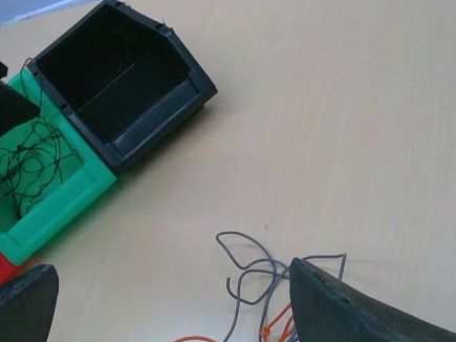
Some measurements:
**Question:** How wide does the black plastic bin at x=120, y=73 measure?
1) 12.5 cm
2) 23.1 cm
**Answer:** 1)

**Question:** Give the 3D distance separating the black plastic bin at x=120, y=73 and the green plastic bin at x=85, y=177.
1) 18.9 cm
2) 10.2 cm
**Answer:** 1)

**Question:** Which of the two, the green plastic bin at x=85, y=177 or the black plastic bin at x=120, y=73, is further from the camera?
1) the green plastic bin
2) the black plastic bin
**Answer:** 2)

